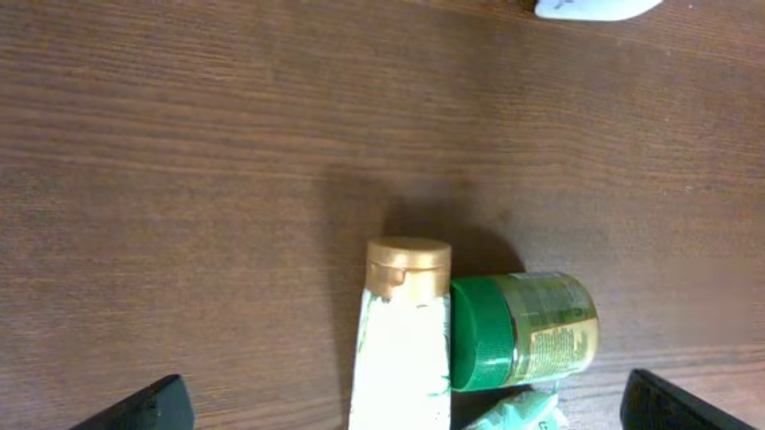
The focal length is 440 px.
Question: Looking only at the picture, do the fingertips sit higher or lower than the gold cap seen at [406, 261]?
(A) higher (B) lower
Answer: (B)

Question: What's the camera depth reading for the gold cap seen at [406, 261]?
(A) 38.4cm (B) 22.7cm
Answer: (B)

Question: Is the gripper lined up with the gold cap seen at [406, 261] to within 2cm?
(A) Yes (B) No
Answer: (B)

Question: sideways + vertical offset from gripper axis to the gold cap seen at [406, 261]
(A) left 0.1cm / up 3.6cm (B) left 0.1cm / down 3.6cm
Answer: (B)

